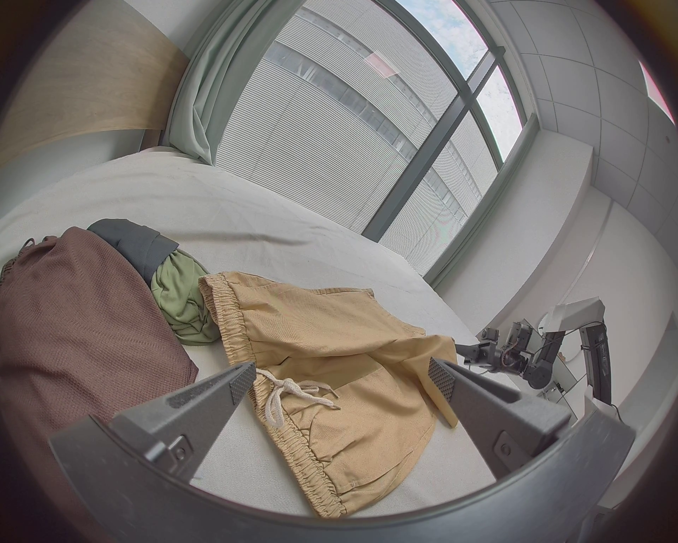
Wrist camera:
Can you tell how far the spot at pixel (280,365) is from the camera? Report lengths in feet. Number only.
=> 0.6
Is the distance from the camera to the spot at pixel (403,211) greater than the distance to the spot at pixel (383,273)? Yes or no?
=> Yes.
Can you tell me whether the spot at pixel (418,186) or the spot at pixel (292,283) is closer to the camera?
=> spot at pixel (292,283)
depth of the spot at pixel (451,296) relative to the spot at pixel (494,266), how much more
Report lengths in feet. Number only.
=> 1.0
